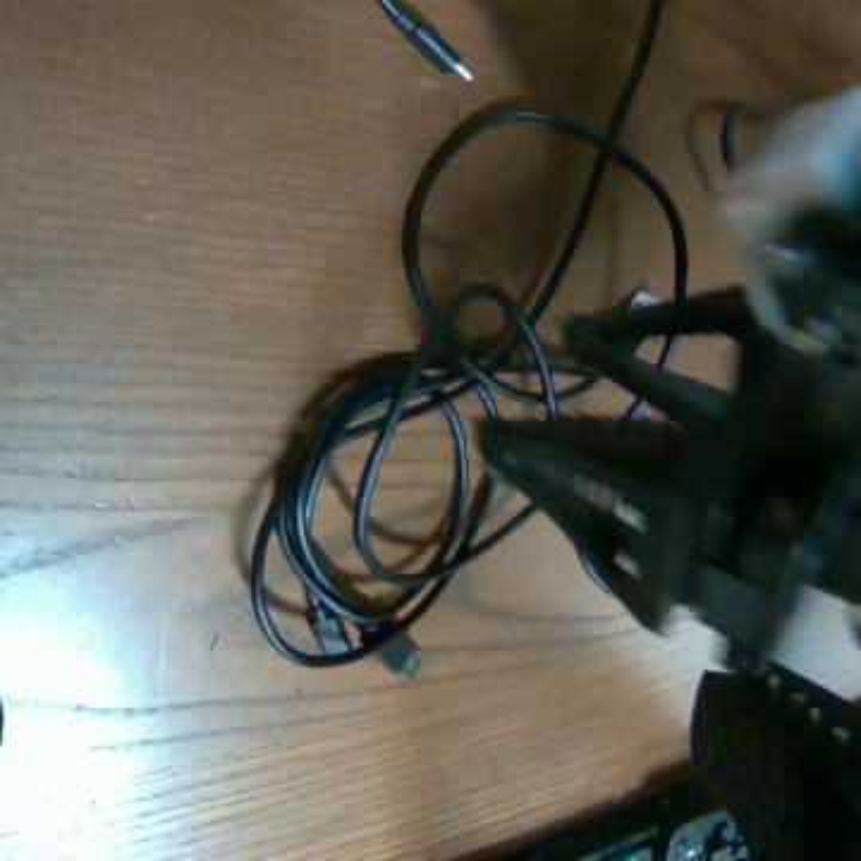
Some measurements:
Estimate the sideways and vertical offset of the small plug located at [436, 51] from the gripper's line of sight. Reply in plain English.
1.2 in to the right and 2.8 in up to line up with the small plug located at [436, 51].
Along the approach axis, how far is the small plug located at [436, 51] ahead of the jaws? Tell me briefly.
Approximately 8.8 in.
